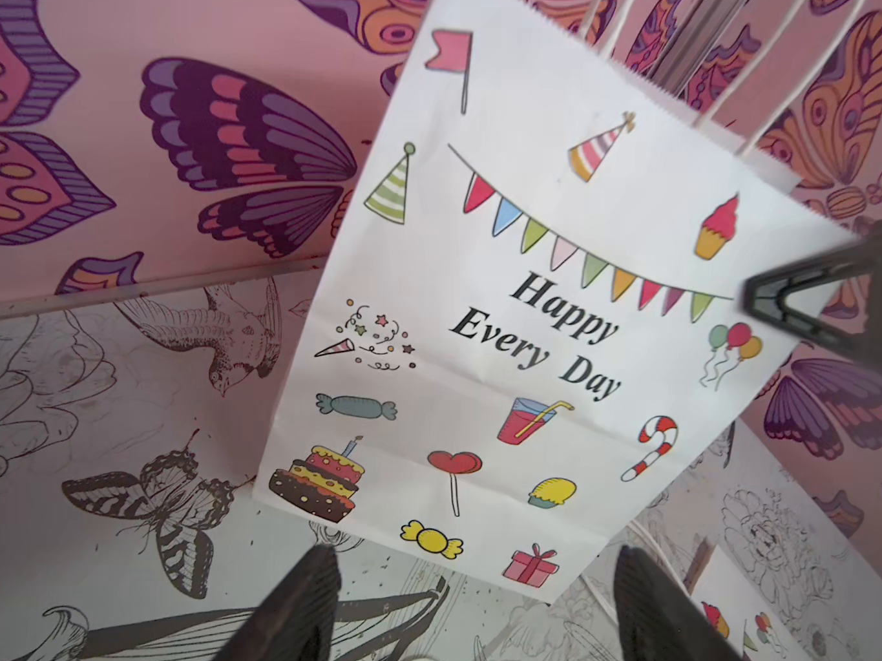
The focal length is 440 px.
Looking at the image, does the bag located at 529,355 sit to the right of the end effector? Reply YES or NO.
Answer: YES
How far forward along the tool axis does the bag sit relative to the gripper's fingertips?
Answer: 4.5 inches
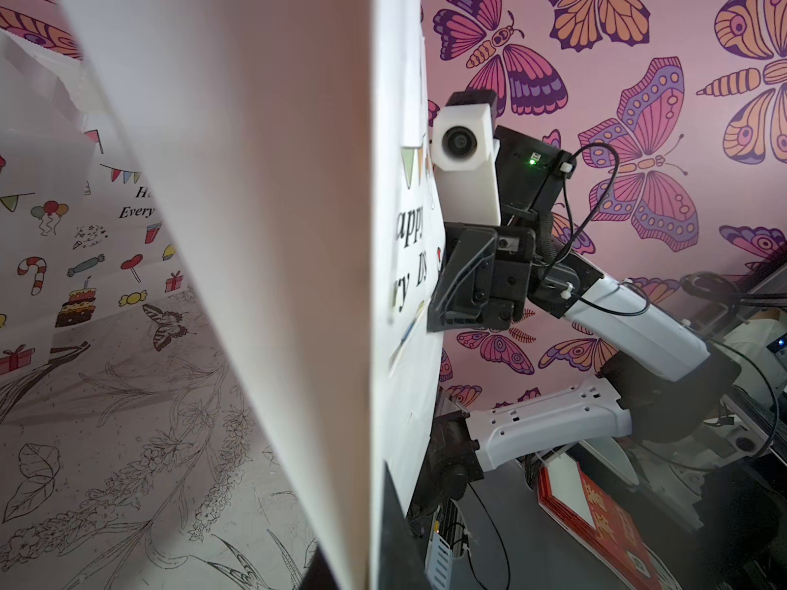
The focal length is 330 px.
Looking at the image, does the paper bag located at 0,156 sit to the right of the end effector? Reply YES or NO.
Answer: NO
How far forward along the tool axis does the paper bag located at 0,156 sit relative to the gripper's fingertips?
Answer: 7.0 inches
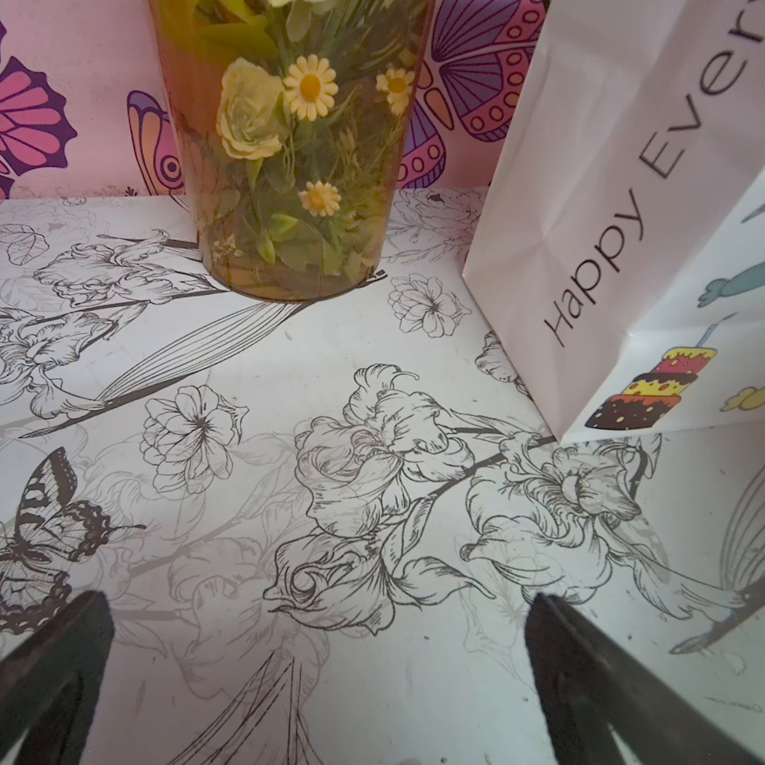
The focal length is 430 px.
Looking at the image, does the bag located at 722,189 sit to the right of the end effector? Reply YES or NO.
Answer: YES
How far forward along the tool axis does the bag sit relative to the gripper's fingertips?
Answer: 3.2 inches
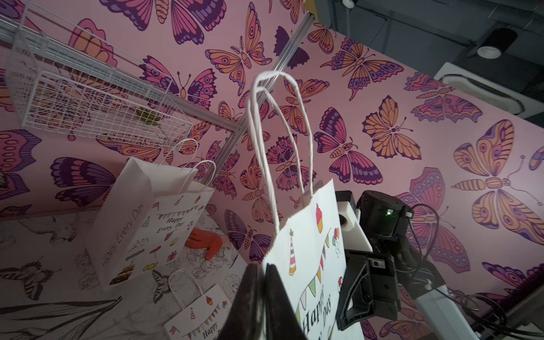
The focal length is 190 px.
Looking at the image, does the bag located at 153,206 sit to the right of the end effector? Reply YES or NO.
Answer: NO
How far forward along the tool axis does the bag located at 153,206 sit relative to the gripper's fingertips?
Answer: 10.5 inches
